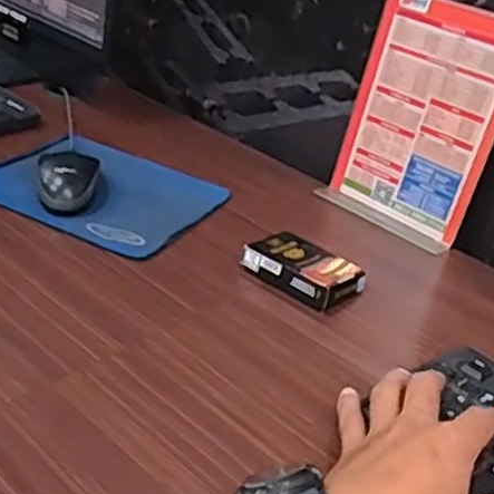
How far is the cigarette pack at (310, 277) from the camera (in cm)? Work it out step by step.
Edge pixels: (249, 243), (355, 296)
Real size ≈ 10.3 cm
Size in pixels = √((355 − 249)² + (296 − 243)²) = 119 px
Focal length ≈ 770 px
Distance from the camera = focal length × real size ÷ size in pixels = 770 × 10.3 ÷ 119 = 66.6 cm
